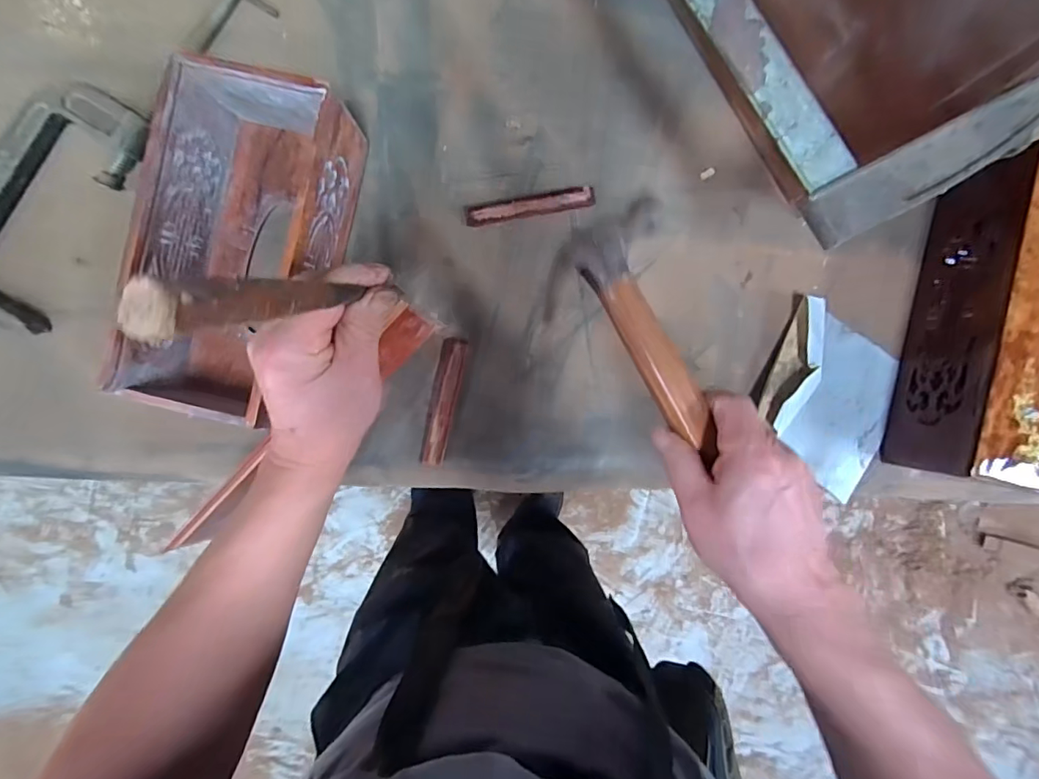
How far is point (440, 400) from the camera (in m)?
0.462
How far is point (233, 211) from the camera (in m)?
0.373
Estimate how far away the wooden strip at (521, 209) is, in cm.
45.8
